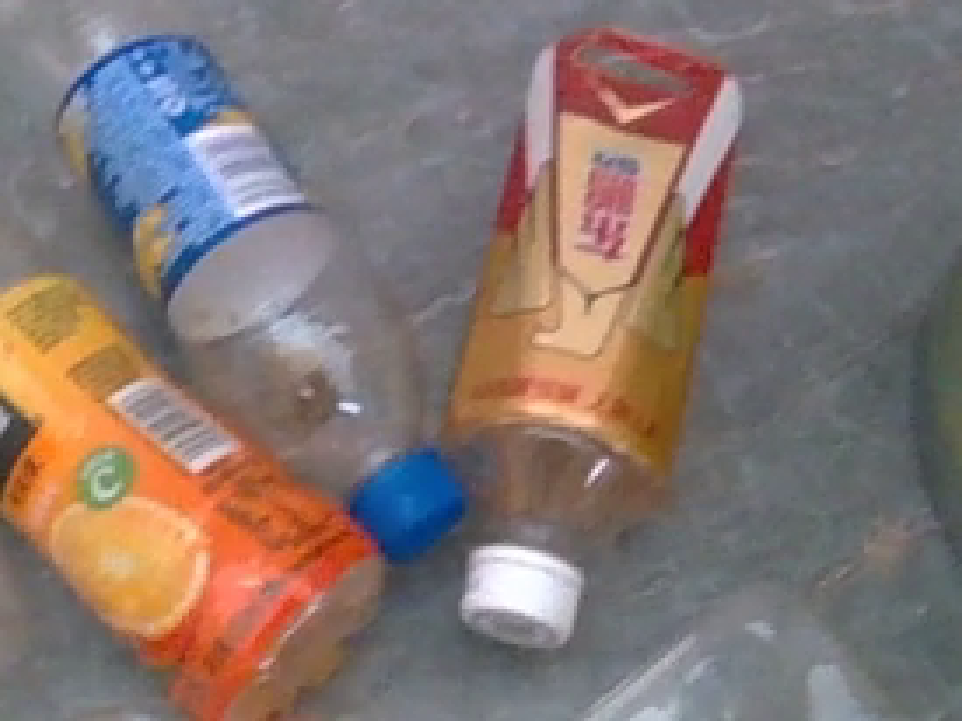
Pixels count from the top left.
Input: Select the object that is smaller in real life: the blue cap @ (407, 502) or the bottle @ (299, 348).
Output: the blue cap
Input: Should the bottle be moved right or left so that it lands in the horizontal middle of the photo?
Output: right
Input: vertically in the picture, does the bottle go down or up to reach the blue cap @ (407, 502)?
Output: down
